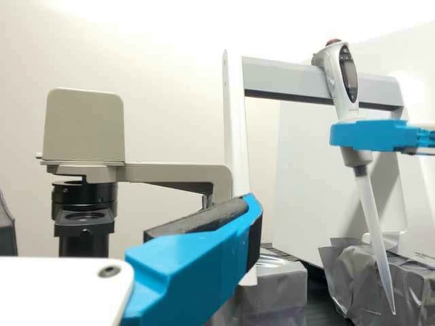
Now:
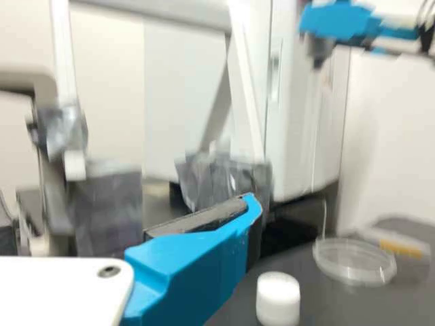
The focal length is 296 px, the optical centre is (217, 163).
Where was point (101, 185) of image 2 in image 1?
[266, 290]
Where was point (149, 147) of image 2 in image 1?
[279, 219]
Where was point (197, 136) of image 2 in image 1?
[343, 218]
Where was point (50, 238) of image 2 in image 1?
out of view
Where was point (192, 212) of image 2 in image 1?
[341, 312]
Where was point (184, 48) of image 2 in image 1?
[330, 121]
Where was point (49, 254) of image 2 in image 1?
out of view
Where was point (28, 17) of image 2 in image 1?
[171, 91]
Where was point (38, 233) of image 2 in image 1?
hidden
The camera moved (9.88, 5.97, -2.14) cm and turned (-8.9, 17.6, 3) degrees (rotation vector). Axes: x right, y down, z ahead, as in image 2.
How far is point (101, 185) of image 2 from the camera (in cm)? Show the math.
In image 1: (266, 290)
Lens distortion: small
With the camera's turn undone = (266, 290) rotated by (8.9, -17.6, -3) degrees = (179, 238)
Disparity in x = 179 - 101 = 78 px
Pixels from centre = 179 - 217 = -38 px
Depth = (focal length * move right - pixels from centre * move ahead) / disparity = (296 * 9.88 - (-38) * (-2.14)) / 78 = (2924.48 - 81.32) / 78 = 2843.16 / 78 = 36.5 cm
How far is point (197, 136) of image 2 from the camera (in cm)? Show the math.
In image 1: (343, 218)
Lens distortion: small
With the camera's turn undone = (343, 218) rotated by (8.9, -17.6, -3) degrees = (245, 165)
Disparity in x = 245 - 197 = 48 px
Pixels from centre = 245 - 217 = 28 px
Depth = (focal length * move right - pixels from centre * move ahead) / disparity = (296 * 9.88 - 28 * (-2.14)) / 48 = (2924.48 - (-59.92)) / 48 = 2984.4 / 48 = 62.2 cm
